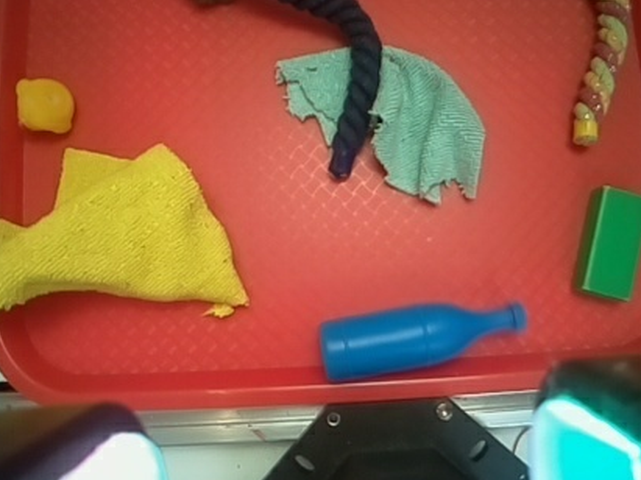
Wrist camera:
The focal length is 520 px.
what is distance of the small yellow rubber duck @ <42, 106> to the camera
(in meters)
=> 0.316 m
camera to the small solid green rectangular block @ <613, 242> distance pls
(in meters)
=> 0.297 m
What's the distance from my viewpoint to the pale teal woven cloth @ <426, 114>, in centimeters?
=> 31.7 cm
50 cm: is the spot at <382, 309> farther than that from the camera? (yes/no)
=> no
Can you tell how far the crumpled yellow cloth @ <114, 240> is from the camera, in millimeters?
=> 295 mm
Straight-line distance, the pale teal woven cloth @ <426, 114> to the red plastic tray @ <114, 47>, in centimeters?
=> 20.5 cm
